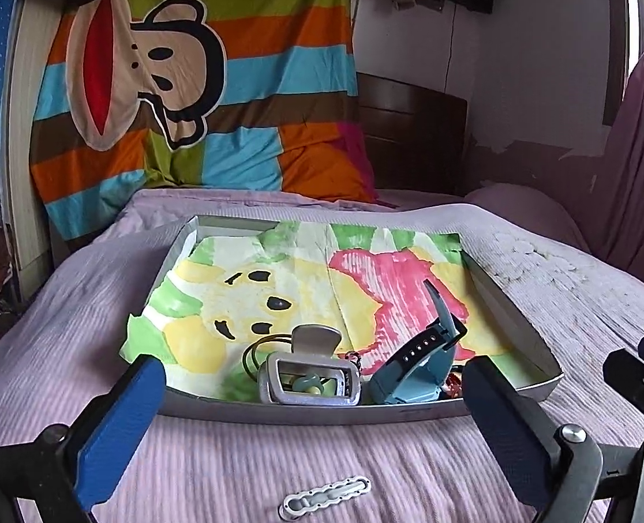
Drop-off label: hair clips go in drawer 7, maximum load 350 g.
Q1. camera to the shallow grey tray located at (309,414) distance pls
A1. 0.206 metres

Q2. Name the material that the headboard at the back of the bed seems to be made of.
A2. Dark wood, it seems.

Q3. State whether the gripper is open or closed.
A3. It is open.

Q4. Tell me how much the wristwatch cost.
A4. I can't tell the watch's price from a photo.

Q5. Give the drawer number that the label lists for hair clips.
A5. Drawer 7.

